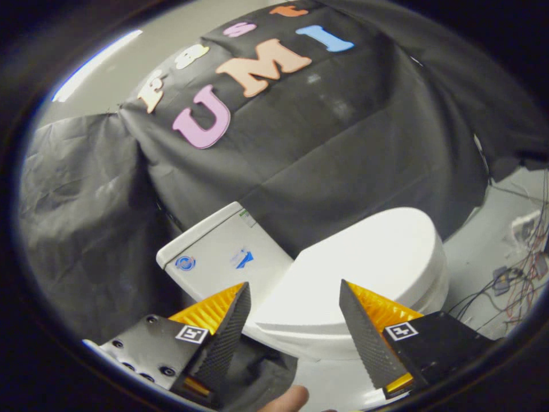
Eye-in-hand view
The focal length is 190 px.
what is the distance from camera to point (166, 129) minus the distance to the black cloth wall near (327, 143)
Report lengths in cm. Digits only. Answer: 15.2
what is the distance from camera to point (363, 110) minus the distance to the tank near (219, 252)
Report lengths in cm. Digits only. Answer: 10.2
what is the distance from camera to point (152, 140) minus the distance to point (281, 126)
Report lengths in cm. Digits only. Answer: 16.7
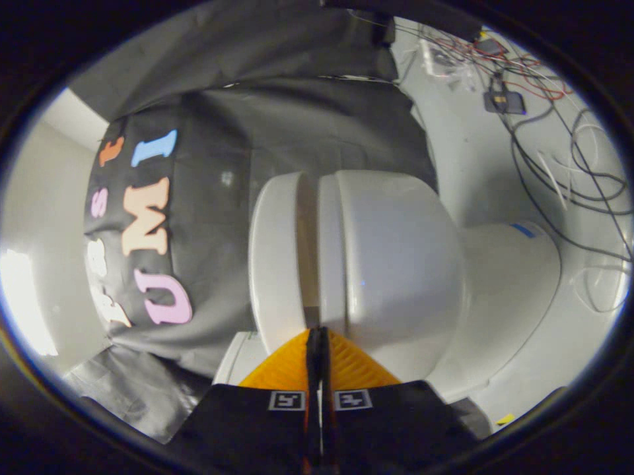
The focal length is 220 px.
what is the distance from camera to the glossy white plastic toilet lid near (391, 257) minus the distance to point (256, 390)
Report lengths in cm. Digits only. Answer: 8.6
what is the distance from camera to point (203, 272) minus the distance to point (497, 159)
Report lengths in cm. Digits only. Answer: 42.3
what is the distance from camera to point (180, 360) minus the distance to point (463, 195)
Report lengths in cm. Digits only. Answer: 24.9
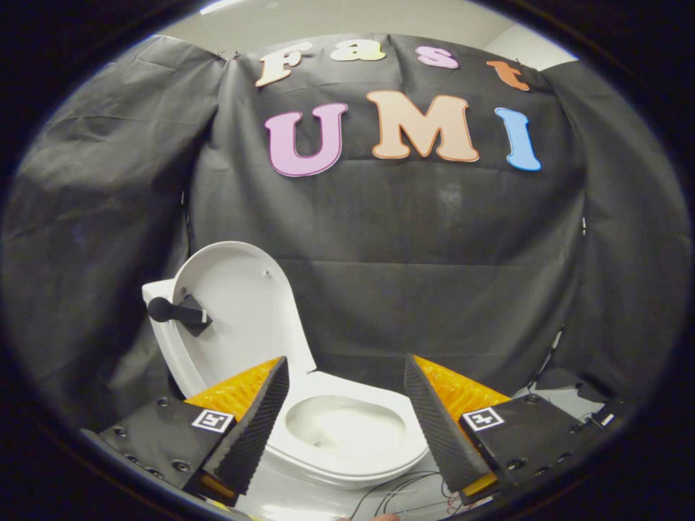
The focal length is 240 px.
what is the distance from camera to the white toilet near (347, 434) minus the distance to point (222, 417)
Report lengths in cm. Digits only. Answer: 30.9
